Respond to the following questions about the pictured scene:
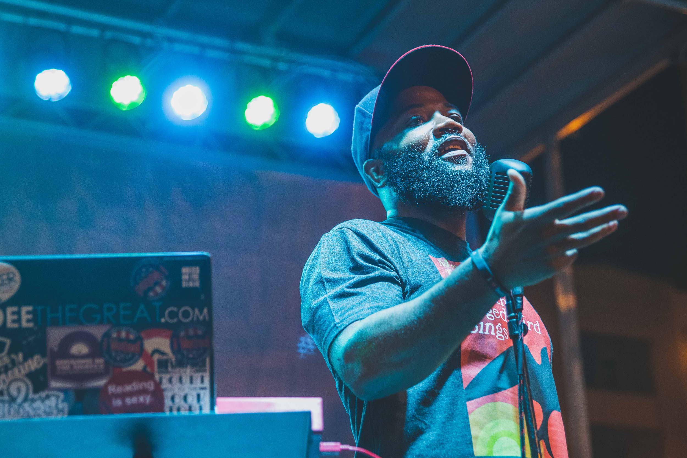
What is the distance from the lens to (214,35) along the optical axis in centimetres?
388

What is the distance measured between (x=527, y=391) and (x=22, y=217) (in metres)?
3.14

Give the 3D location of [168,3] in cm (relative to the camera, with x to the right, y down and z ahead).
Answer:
(-95, -122, 373)

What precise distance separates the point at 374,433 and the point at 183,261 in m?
0.62

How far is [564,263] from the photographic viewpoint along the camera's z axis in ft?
3.49

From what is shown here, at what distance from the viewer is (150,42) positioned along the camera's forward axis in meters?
3.82

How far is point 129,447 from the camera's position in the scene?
0.96 metres

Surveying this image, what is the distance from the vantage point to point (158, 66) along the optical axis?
3879mm

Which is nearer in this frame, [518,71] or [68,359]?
[68,359]

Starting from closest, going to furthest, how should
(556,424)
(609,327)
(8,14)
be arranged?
(556,424) → (8,14) → (609,327)

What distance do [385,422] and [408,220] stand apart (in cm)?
62

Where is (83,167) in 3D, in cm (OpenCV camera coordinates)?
(-145, -34, 386)

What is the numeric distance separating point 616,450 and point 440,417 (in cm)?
315

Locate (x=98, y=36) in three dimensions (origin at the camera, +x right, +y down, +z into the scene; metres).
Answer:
(-1.33, -1.04, 3.75)

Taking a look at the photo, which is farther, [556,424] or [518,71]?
[518,71]

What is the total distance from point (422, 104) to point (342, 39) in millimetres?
2225

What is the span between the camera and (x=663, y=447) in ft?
13.0

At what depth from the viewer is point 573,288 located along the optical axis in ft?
14.0

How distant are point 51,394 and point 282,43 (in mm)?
3400

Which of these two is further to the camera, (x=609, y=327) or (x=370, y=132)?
(x=609, y=327)

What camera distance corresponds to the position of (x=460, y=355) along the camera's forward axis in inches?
56.6

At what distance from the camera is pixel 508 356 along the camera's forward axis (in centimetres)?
149

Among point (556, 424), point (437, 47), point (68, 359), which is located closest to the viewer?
point (68, 359)
